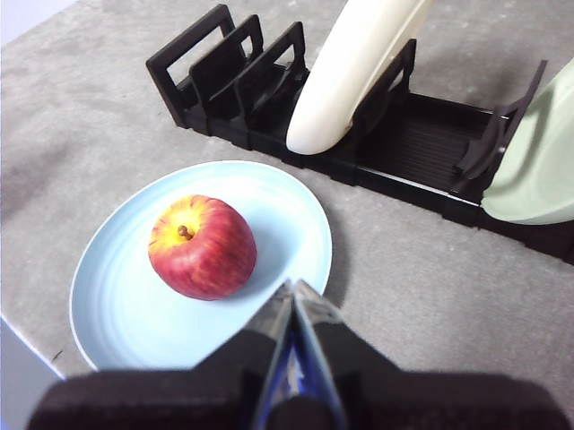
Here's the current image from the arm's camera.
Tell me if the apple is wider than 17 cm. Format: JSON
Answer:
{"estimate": false}
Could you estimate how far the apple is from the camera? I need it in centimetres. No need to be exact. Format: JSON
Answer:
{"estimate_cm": 25}
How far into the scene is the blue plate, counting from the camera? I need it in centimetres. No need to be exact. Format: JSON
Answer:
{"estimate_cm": 30}
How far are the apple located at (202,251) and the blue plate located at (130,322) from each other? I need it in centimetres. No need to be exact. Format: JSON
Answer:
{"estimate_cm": 10}
